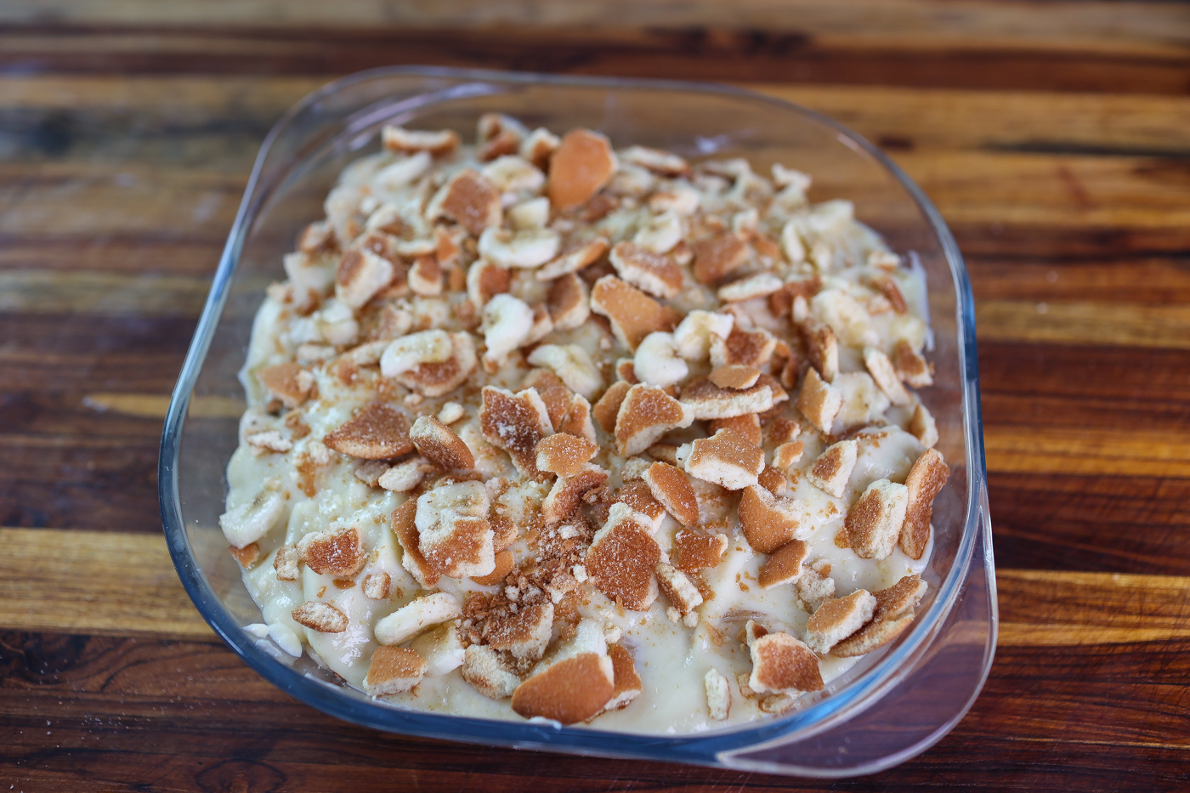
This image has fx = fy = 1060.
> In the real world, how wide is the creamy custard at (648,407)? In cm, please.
17.9 centimeters.
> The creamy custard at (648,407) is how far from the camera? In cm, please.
27.0 centimeters.
